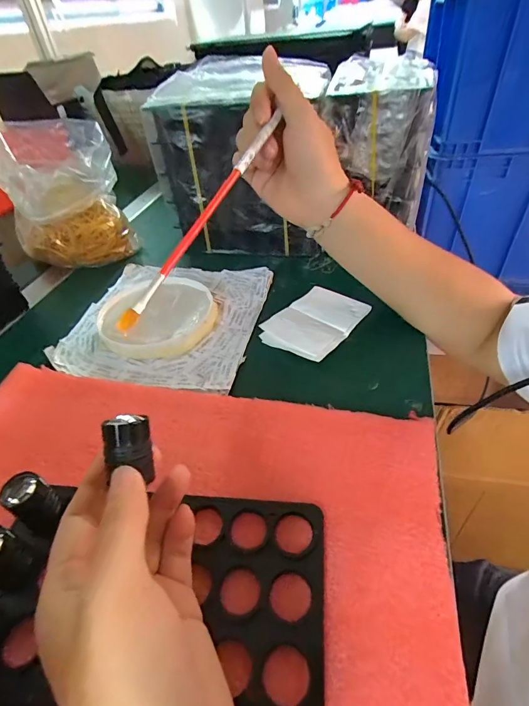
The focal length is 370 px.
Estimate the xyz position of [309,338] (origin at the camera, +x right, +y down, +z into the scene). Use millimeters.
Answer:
(44, -14, 354)

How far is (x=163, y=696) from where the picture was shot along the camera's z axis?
4.80 inches

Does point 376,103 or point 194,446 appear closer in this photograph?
point 194,446

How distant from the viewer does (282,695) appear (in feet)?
0.55

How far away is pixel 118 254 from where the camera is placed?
0.50 meters

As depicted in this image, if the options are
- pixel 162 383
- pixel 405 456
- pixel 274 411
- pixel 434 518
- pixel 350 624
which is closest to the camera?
pixel 350 624

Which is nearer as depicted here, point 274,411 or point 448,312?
point 274,411

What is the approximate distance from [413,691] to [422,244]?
0.31 m

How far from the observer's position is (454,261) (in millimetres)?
343

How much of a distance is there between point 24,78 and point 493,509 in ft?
4.27

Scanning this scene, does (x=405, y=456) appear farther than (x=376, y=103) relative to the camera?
No

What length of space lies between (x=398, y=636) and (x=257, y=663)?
70mm

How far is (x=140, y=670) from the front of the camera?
124mm

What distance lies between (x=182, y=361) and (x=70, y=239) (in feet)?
0.82

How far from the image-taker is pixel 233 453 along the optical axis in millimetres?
260

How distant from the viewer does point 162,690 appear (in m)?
0.12

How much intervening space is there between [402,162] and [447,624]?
385mm

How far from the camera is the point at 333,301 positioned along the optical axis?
1.300 ft

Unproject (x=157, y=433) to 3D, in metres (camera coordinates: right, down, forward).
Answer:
(-0.080, 0.060, 0.275)

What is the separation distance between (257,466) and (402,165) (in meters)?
0.33

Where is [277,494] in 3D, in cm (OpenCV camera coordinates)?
(0.9, 9.1, 23.9)

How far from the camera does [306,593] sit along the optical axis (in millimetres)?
198

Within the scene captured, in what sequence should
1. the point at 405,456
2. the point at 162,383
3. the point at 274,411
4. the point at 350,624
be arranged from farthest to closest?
the point at 162,383, the point at 274,411, the point at 405,456, the point at 350,624
